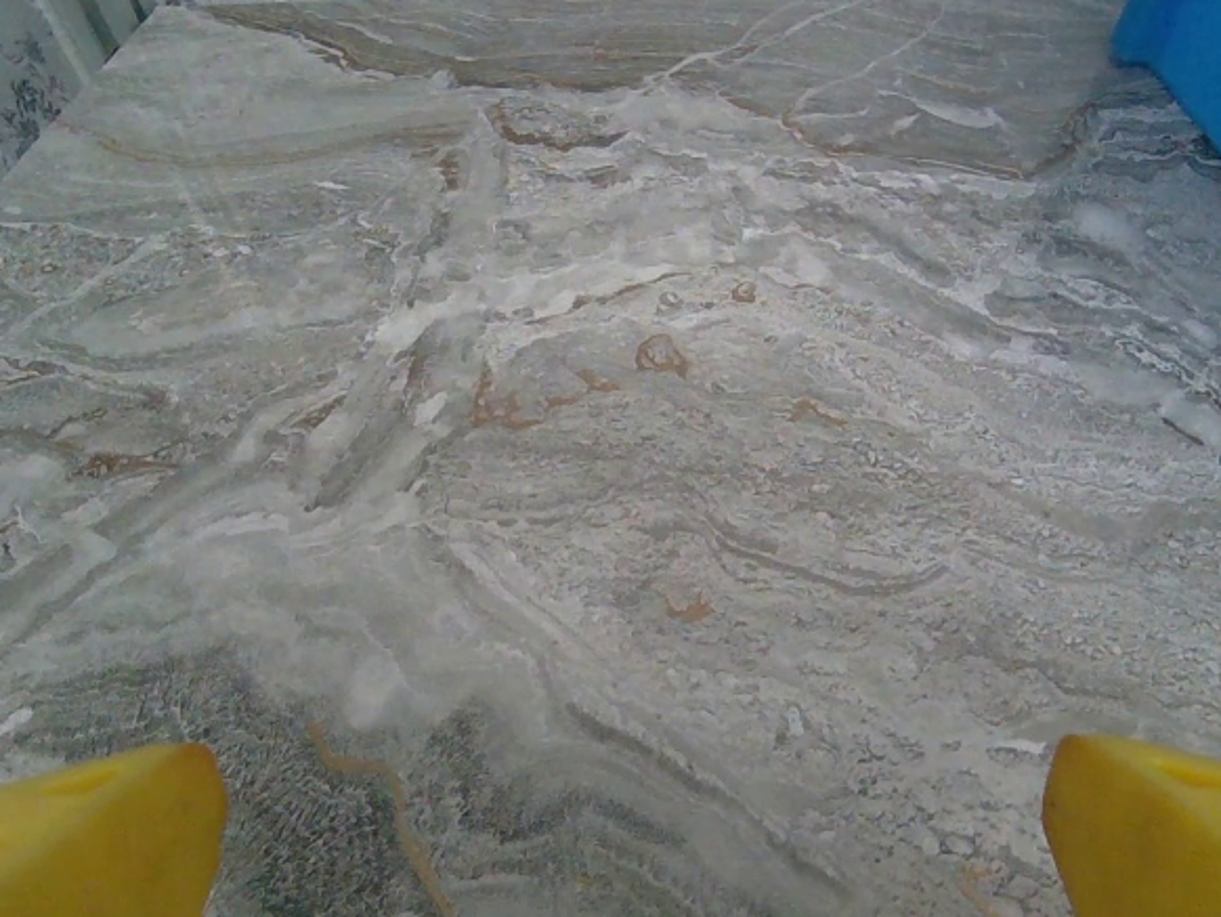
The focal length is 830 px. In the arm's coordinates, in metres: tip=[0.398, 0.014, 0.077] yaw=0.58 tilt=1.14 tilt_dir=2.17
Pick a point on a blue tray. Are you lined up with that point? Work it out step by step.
Blue tray: pixel (1201, 26)
Where the gripper would land if lowered vertically: (639, 910)
Gap right in the picture ≈ 0.187 m
Gap up in the picture ≈ 0.252 m
Picture right, in the arm's axes = (cos(yaw), sin(yaw)) = (cos(0.58), sin(0.58)) = (0.836, 0.548)
Picture up, in the arm's axes = (-sin(yaw), cos(yaw)) = (-0.548, 0.836)
Move = gap right × picture right + gap up × picture up = 0.187 × (0.836, 0.548) + 0.252 × (-0.548, 0.836) = (0.018, 0.313) m
Goal = tip + move = (0.398, 0.014) + (0.018, 0.313) = (0.416, 0.327) m
Length of the move = √(0.018² + 0.313²) = 0.314 m
Lined up (within 0.02 m)? 0.314 ≥ 0.02, so no
